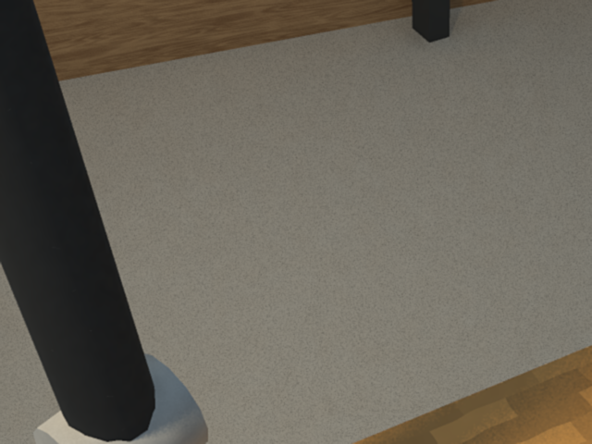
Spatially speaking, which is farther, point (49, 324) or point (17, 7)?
point (49, 324)

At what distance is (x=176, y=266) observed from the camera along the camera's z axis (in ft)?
7.217

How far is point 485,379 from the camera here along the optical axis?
1870 millimetres

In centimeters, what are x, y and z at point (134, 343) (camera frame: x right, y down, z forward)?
(-7.7, 5.8, 45.8)

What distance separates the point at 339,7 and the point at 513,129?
0.739 meters

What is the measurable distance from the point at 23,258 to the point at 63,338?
0.153 feet

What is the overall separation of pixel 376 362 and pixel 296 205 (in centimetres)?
53.9

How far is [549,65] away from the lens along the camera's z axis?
2.720 metres

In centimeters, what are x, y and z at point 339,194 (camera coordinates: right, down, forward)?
(10.7, -6.6, 235.1)

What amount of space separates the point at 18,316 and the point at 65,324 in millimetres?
1776

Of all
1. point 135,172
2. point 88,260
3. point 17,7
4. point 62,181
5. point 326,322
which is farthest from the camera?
point 135,172

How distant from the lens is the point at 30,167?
376 mm

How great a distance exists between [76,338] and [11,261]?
0.048 metres

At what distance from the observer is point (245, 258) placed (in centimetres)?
220.1

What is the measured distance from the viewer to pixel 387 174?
7.866 feet

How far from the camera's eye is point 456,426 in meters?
0.704

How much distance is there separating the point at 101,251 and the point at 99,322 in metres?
0.034

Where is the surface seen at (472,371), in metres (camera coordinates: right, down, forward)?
(0.345, 0.292, 1.889)

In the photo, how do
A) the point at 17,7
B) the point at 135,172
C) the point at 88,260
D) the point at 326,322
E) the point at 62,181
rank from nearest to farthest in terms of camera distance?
the point at 17,7
the point at 62,181
the point at 88,260
the point at 326,322
the point at 135,172

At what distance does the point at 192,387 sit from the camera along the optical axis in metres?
1.919

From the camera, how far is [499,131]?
249.5cm

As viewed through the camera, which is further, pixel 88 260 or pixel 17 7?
pixel 88 260

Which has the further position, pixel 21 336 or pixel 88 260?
pixel 21 336
